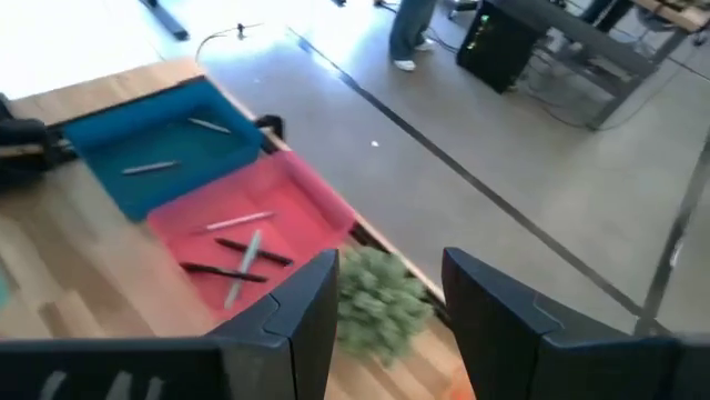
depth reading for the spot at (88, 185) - 579 mm
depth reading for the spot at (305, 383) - 66 mm
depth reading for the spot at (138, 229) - 555 mm
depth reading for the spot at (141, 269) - 520 mm
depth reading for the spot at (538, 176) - 2270 mm
